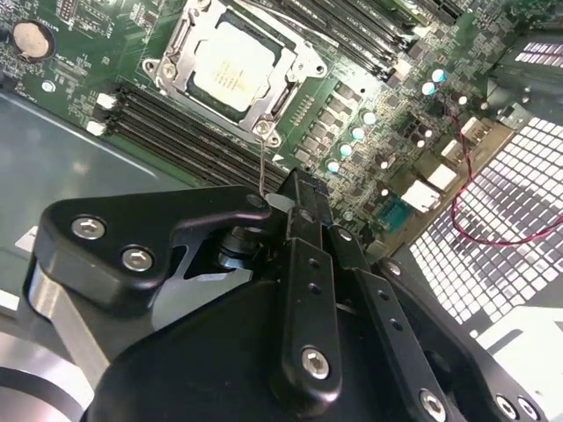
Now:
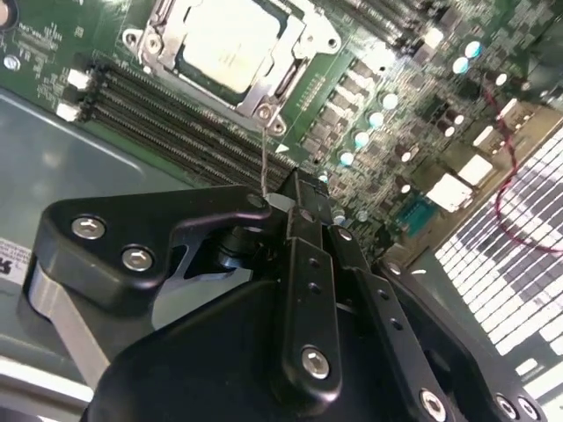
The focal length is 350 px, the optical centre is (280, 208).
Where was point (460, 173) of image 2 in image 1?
[429, 179]
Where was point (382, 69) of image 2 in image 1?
[362, 90]
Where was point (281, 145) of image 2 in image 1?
[276, 155]
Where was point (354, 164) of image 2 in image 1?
[340, 171]
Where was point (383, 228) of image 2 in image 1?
[367, 226]
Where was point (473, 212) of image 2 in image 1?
[441, 212]
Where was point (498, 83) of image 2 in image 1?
[461, 103]
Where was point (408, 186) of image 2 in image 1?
[386, 190]
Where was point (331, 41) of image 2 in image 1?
[318, 68]
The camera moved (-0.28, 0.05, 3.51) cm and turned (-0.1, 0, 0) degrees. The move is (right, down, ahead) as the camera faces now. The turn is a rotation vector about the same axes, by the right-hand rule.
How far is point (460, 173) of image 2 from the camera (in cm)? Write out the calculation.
Match in image 1: (429, 179)
Lens distortion: small
With the camera's turn undone = (429, 179) rotated by (0.1, 0, 0) degrees = (429, 178)
Parallax in x = 429 - 460 = -31 px
Pixels from centre = 429 - 280 = 149 px
Depth = (focal length * move right - pixels from centre * move ahead) / parallax = (350 * (-0.28) - 149 * 3.51) / (-31) = (-98 - 522.99) / (-31) = -620.99 / (-31) = 20.0 cm
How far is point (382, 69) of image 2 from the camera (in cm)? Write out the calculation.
Match in image 1: (362, 90)
Lens distortion: small
With the camera's turn undone = (362, 90) rotated by (0.1, 0, 0) degrees = (362, 89)
Parallax in x = 362 - 382 = -20 px
Pixels from centre = 362 - 280 = 82 px
Depth = (focal length * move right - pixels from centre * move ahead) / parallax = (350 * (-0.28) - 82 * 3.51) / (-20) = (-98 - 287.82) / (-20) = -385.82 / (-20) = 19.3 cm
